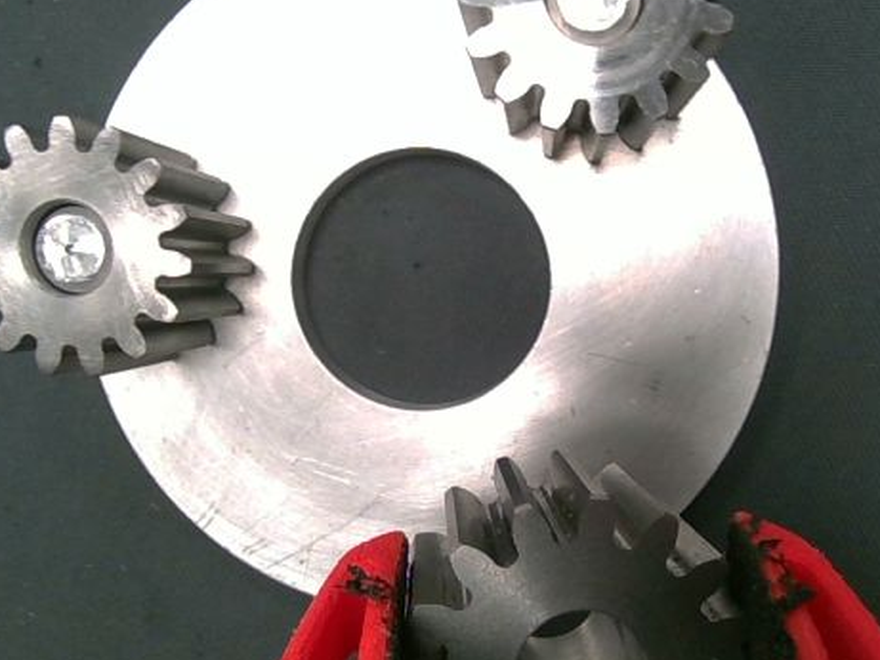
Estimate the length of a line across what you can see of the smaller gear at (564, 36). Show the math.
Physical size: about 3.9 cm
Endpoints: (470, 36), (724, 36)
Size in pixels = 724 - 470 = 254 px
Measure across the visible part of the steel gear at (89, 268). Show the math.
Physical size: about 4.0 cm
Endpoints: (59, 369), (130, 133)
Size in pixels = sqrt((130 - 59)^2 + (369 - 133)^2) = 246 px
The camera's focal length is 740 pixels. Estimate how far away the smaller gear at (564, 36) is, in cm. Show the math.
Depth = focal length * physical size / size in pixels = 740 * 3.9 / 254 = 11.4 cm
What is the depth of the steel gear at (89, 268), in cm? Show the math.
Depth = focal length * physical size / size in pixels = 740 * 4.0 / 246 = 12.0 cm
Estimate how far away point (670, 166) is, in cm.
13.8
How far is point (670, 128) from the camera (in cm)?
13.7
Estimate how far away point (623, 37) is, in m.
0.112
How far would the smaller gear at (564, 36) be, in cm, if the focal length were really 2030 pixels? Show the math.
Depth = focal length * physical size / size in pixels = 2030 * 3.9 / 254 = 31.2 cm
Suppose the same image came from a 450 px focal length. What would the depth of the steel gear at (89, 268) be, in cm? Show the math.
Depth = focal length * physical size / size in pixels = 450 * 4.0 / 246 = 7.3 cm
